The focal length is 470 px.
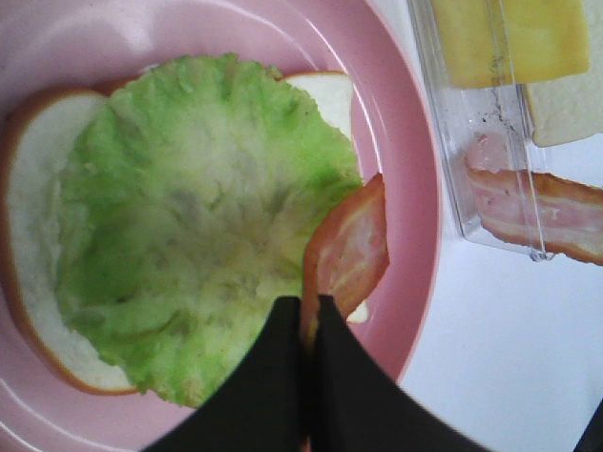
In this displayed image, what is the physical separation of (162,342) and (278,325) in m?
0.061

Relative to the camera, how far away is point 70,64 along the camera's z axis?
143 mm

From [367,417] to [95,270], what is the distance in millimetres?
89

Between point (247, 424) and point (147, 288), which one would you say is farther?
point (147, 288)

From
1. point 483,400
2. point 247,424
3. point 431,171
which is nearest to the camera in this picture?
point 247,424

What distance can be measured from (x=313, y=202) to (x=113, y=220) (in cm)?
7.3

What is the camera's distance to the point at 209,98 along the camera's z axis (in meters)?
0.149

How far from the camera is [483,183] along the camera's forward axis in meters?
0.268

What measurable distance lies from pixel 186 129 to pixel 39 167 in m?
0.042

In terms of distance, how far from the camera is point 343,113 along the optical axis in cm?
19.0

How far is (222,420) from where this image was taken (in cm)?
6.9

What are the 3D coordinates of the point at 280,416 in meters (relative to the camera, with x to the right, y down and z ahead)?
(-0.003, 0.027, 0.070)

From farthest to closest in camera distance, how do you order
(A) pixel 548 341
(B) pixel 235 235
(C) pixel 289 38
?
(A) pixel 548 341
(C) pixel 289 38
(B) pixel 235 235

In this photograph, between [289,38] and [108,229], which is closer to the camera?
[108,229]

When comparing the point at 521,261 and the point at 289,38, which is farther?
the point at 521,261

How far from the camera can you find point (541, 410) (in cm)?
38.4

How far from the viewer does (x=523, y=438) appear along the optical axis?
367mm

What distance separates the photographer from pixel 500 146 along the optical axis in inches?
9.73

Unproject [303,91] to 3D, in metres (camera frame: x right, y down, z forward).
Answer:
(0.001, -0.051, 0.176)

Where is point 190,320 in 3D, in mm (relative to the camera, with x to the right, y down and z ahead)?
(-35, 30, 151)

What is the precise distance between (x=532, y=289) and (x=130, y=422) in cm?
31.1

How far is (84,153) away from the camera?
0.128m
